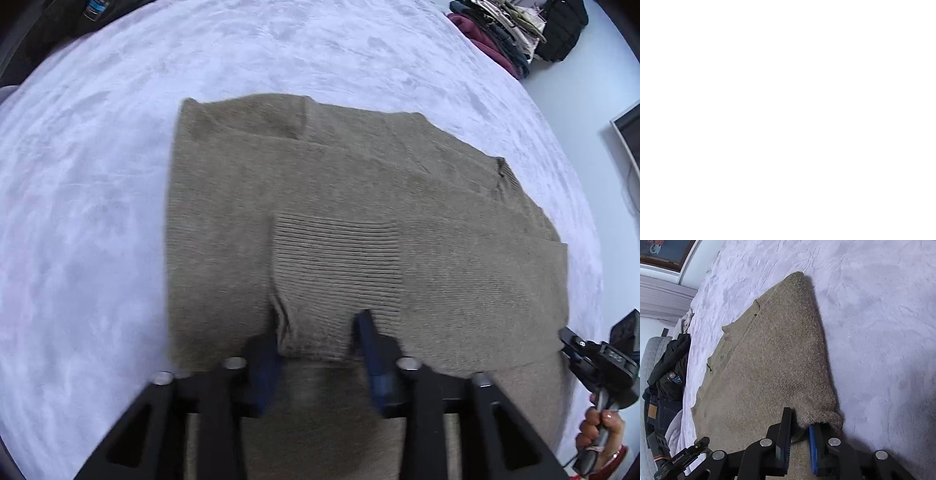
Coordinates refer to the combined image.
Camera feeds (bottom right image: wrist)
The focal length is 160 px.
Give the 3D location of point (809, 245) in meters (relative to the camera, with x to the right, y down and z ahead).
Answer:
(0.024, -0.147, 0.156)

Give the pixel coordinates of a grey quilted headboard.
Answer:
(641, 403)

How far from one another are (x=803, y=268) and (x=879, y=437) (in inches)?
7.08

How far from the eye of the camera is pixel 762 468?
0.060m

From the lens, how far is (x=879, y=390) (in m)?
0.078

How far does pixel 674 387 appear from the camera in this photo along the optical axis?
69.4 centimetres

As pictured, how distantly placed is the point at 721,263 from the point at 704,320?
0.332 m

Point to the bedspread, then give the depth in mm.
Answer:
(903, 302), 73 mm

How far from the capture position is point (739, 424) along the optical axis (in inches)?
6.98

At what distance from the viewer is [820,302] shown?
0.133 m

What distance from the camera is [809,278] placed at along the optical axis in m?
0.151

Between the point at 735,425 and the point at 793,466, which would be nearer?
the point at 793,466

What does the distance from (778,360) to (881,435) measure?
0.336ft

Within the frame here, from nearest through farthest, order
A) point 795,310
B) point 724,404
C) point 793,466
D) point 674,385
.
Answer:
point 793,466 → point 795,310 → point 724,404 → point 674,385

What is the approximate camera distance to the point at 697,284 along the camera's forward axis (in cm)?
160.3

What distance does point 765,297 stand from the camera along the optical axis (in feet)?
0.636

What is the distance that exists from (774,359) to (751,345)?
0.167ft

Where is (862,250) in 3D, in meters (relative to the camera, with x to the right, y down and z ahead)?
(0.062, -0.100, 0.101)

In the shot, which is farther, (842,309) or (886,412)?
(842,309)
